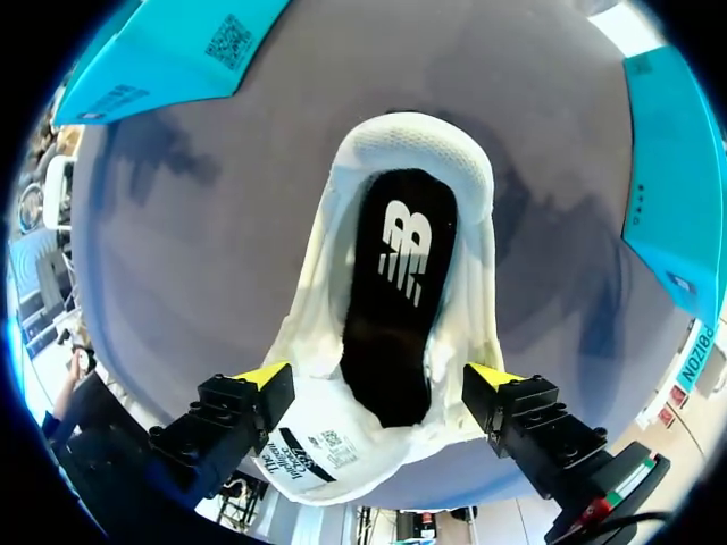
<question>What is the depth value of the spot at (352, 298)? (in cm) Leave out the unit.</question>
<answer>15.4</answer>
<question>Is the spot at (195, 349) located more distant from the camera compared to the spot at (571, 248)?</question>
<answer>yes</answer>
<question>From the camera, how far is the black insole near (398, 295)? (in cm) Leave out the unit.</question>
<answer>14.6</answer>
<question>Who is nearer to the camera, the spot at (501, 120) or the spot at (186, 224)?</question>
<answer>spot at (501, 120)</answer>
